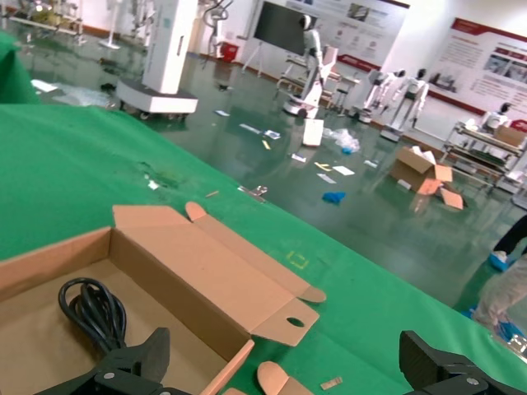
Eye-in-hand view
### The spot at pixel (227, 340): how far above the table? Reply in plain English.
It's 23 millimeters up.

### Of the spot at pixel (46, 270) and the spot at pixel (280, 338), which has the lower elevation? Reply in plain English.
The spot at pixel (46, 270) is lower.

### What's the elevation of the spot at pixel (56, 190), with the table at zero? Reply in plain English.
It's 0 millimeters up.

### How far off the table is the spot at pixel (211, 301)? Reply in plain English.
Its height is 48 millimeters.

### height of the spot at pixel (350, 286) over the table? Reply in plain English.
It's 0 millimeters up.

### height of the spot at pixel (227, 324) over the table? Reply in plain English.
It's 41 millimeters up.

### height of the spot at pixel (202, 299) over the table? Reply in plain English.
Its height is 45 millimeters.

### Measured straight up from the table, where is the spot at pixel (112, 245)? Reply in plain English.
Its height is 20 millimeters.

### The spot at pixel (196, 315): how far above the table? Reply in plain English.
Its height is 20 millimeters.

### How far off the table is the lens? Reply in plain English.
The camera is at 327 millimeters.

